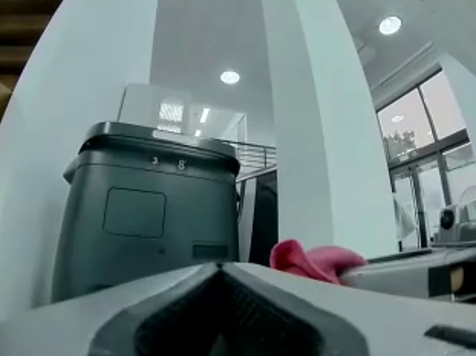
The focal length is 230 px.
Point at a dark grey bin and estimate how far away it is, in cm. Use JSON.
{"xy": [149, 213], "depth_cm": 60.0}
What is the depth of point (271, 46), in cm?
86.4
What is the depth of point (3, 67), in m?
1.566
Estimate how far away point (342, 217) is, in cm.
44.1
